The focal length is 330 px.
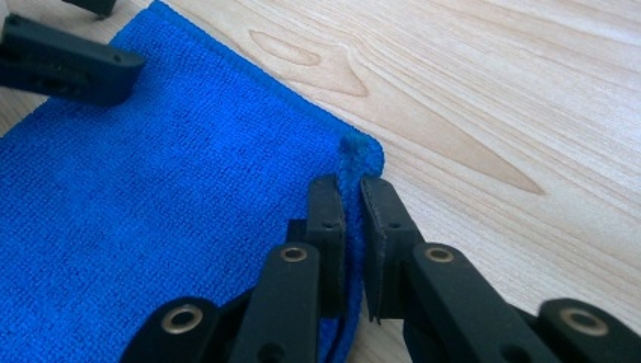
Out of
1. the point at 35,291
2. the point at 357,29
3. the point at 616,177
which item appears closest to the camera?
the point at 35,291

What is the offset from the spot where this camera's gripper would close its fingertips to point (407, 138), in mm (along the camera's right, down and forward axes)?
(24, -23, 11)

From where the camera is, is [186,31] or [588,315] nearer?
[588,315]

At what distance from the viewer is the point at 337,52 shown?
0.139 m

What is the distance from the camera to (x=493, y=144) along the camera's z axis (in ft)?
0.395

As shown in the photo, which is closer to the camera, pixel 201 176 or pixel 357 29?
pixel 201 176

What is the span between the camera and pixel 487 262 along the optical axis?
4.19 inches

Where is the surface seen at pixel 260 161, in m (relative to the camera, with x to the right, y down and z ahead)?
(-0.018, -0.006, 0.101)

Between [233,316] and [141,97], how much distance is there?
98 mm

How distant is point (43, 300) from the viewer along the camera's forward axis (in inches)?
3.54

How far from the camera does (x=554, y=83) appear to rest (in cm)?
12.7

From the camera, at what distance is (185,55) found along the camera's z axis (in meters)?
0.122

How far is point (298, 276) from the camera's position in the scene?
0.062 m

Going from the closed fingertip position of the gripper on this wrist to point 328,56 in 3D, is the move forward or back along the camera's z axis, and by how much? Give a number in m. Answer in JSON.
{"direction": "forward", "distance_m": 0.026}

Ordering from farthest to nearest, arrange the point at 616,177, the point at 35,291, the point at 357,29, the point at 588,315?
the point at 357,29 > the point at 616,177 > the point at 35,291 > the point at 588,315

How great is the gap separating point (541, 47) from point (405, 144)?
2.85 inches

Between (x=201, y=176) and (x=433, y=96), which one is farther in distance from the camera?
(x=433, y=96)

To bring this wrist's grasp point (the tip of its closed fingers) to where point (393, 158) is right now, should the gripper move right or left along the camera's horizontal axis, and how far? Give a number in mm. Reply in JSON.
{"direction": "right", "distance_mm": 18}

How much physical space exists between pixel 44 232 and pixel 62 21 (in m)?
0.117

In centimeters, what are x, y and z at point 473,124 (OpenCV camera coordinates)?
(5.8, -2.1, 12.4)

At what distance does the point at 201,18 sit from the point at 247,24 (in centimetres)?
2.2

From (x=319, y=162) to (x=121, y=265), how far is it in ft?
0.209

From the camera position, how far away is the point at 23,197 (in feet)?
0.327

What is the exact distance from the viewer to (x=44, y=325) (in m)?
0.099

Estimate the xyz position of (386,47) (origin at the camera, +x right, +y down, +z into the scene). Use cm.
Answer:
(2.8, -5.6, 13.8)

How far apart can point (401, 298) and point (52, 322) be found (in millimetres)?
106

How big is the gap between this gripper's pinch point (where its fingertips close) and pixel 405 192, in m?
0.022
